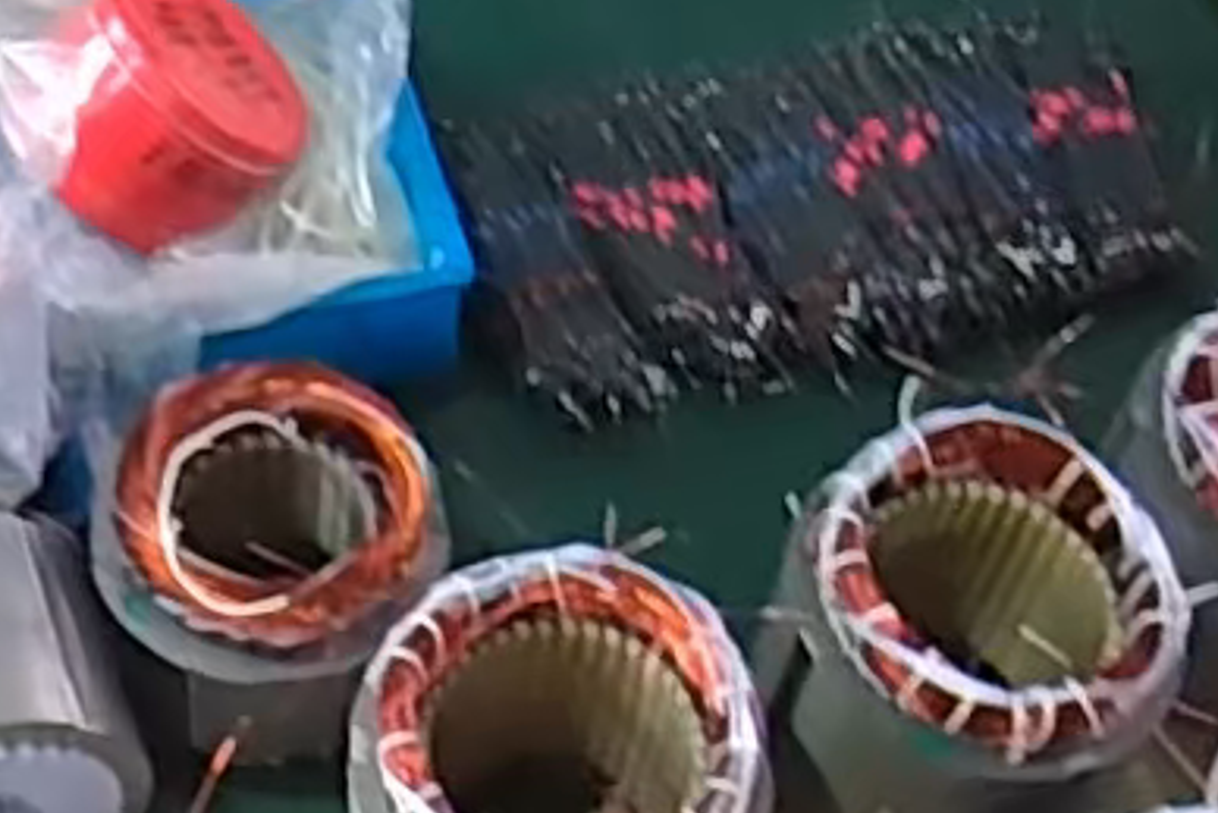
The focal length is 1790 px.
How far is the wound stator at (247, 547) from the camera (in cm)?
77.6
